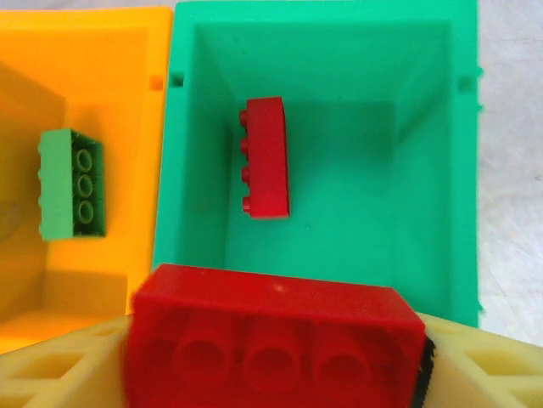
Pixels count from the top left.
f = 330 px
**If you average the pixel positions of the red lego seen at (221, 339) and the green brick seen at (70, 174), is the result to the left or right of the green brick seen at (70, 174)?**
right

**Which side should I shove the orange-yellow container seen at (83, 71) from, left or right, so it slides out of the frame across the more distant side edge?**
left

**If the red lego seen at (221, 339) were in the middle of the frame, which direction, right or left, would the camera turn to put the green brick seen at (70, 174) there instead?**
left

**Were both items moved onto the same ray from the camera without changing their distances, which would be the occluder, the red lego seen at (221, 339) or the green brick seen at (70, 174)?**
the red lego

